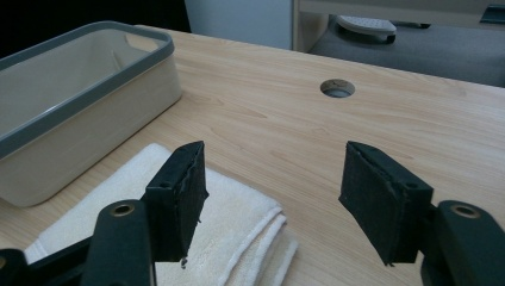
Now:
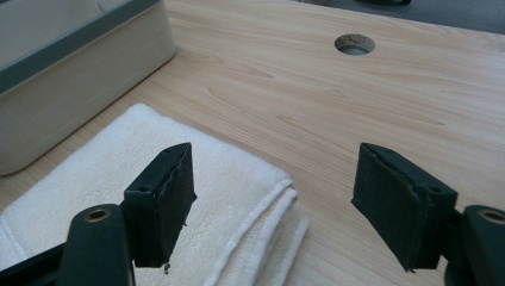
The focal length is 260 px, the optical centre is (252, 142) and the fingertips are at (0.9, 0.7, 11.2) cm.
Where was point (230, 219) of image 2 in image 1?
[231, 241]
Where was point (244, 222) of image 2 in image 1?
[243, 243]
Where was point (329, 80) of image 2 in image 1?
[315, 120]
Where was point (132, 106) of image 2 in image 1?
[147, 146]
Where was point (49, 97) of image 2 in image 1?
[75, 137]
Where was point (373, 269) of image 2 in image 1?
[353, 285]
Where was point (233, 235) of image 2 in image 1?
[234, 254]
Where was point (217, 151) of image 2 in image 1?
[220, 184]
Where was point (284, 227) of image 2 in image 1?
[276, 247]
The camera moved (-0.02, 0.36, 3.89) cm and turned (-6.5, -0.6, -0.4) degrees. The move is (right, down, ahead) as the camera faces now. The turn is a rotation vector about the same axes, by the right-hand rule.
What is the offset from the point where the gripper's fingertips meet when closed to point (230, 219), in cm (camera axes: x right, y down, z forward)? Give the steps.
Same point in image 1: (231, 241)
Lens distortion: small
Corrected for the turn = (231, 241) rotated by (6.5, 0.6, 0.4) degrees = (234, 208)
Shift in y = 208 - 219 = -11 px
Pixels from centre = 208 - 142 = 66 px
Depth = (focal length × move down - pixels from centre × move ahead) / shift = (260 × 0.36 - 66 × 3.89) / (-11) = (93.6 - 256.74) / (-11) = -163.14 / (-11) = 14.8 cm
Right of the camera = (x - centre x) × depth / focal length = (230 - 252) × 14.8 / 260 = -1.3 cm
Down from the camera = (y - centre y) × depth / focal length = (219 - 142) × 14.8 / 260 = 4.4 cm
From the fingertips = (right, down, depth) - fingertips = (-1.3, 4.4, 14.8) - (0.9, 0.7, 11.2) = (-2.2, 3.7, 3.6) cm
Is that point where the fingertips would close? no
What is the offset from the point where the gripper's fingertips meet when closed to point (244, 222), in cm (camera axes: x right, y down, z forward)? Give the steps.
Same point in image 1: (243, 243)
Lens distortion: small, but the shift is too small to rely on once the turn is undone
Depth ≈ 14.3 cm
Right of the camera = (x - centre x) × depth / focal length = (244 - 252) × 14.3 / 260 = -0.4 cm
Down from the camera = (y - centre y) × depth / focal length = (222 - 142) × 14.3 / 260 = 4.4 cm
From the fingertips = (right, down, depth) - fingertips = (-0.4, 4.4, 14.3) - (0.9, 0.7, 11.2) = (-1.3, 3.7, 3.1) cm
Is that point where the fingertips would close? no
